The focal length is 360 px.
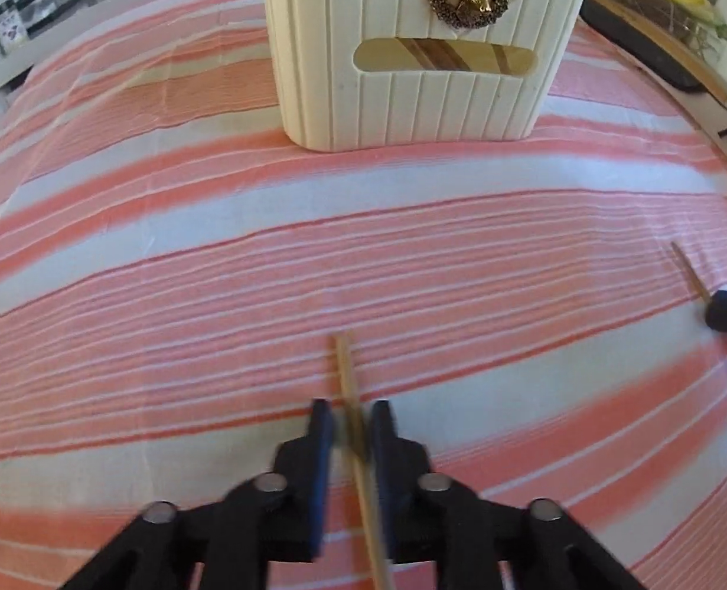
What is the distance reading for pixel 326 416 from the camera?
10.8cm

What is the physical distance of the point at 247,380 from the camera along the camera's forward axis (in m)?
0.12

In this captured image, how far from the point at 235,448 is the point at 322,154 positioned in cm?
14.7

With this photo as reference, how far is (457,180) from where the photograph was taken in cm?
17.6

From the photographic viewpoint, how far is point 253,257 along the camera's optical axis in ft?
0.49

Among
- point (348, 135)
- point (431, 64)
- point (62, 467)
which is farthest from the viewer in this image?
point (348, 135)

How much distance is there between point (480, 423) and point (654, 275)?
0.472 feet

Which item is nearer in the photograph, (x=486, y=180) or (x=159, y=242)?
(x=159, y=242)

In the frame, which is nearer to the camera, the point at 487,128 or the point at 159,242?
the point at 159,242

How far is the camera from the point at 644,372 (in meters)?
0.13

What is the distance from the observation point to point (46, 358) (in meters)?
0.12

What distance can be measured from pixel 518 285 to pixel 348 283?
0.07 metres

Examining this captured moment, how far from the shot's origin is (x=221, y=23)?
284 millimetres

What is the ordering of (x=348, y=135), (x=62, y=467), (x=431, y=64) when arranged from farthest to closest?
(x=348, y=135) > (x=431, y=64) > (x=62, y=467)

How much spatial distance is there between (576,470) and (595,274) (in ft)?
0.31

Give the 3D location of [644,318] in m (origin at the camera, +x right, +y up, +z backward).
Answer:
(0.144, -0.009, -0.146)

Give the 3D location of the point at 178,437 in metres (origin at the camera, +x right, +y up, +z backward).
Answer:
(-0.067, -0.051, -0.113)

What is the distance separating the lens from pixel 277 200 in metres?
0.16

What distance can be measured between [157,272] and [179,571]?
127 millimetres

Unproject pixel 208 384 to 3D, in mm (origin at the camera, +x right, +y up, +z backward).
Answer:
(-57, -33, -124)

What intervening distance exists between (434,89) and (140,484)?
0.21 meters

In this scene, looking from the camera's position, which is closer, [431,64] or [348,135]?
[431,64]

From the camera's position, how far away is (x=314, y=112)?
0.16 meters
